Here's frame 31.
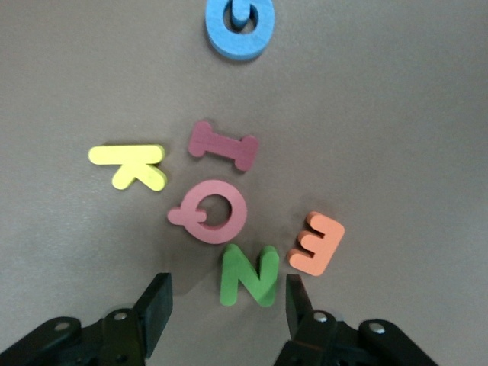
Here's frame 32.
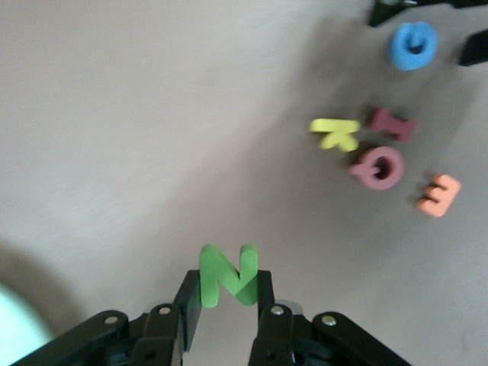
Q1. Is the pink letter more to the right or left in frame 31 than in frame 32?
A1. left

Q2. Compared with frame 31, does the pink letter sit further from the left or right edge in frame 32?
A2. left

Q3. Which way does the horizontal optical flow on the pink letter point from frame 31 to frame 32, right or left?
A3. right

